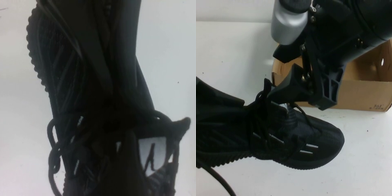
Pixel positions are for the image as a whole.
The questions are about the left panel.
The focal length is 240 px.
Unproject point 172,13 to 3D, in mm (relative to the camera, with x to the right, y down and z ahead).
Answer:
(171, -194, 569)

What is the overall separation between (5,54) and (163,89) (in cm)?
31.6

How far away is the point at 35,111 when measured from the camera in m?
0.447

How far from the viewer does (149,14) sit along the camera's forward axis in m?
0.560

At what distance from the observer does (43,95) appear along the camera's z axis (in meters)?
0.459

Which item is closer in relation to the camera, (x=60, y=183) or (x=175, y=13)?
(x=60, y=183)

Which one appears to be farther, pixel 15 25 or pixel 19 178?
pixel 15 25

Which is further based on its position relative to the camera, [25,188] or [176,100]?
[176,100]

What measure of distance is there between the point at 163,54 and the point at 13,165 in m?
0.366

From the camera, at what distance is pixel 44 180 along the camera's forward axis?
410 millimetres

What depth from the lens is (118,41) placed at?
13.7 centimetres

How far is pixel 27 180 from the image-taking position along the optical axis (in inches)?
16.02

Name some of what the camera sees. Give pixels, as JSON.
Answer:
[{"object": "white logo tag", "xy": [153, 152]}]

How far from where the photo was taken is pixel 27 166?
0.414 meters

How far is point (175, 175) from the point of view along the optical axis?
17.17 inches

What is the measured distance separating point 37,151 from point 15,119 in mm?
70

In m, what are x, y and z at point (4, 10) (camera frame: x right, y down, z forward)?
(-0.188, -0.175, 0.503)

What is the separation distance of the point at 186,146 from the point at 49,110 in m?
0.263
